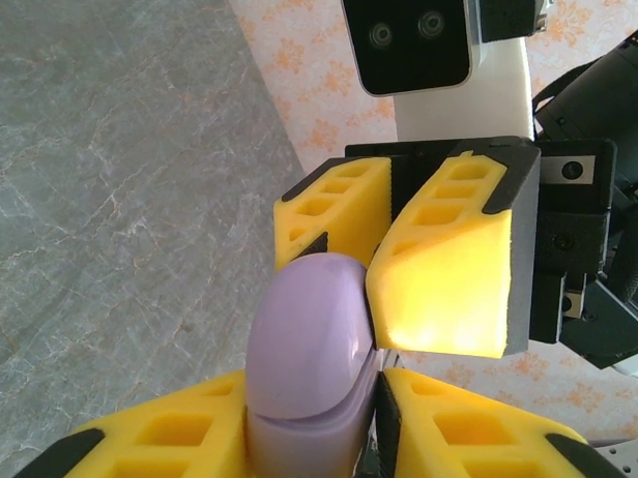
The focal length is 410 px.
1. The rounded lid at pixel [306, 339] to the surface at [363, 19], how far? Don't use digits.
twelve centimetres
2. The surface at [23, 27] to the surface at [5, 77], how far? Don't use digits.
five centimetres
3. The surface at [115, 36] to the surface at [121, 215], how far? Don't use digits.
nineteen centimetres
